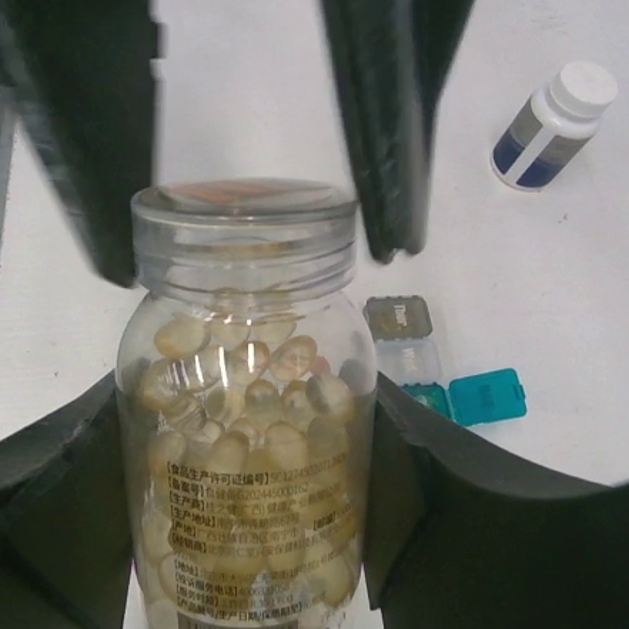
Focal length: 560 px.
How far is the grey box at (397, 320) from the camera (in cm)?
36.0
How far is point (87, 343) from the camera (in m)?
0.34
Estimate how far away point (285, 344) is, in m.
0.09
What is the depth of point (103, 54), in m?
0.10
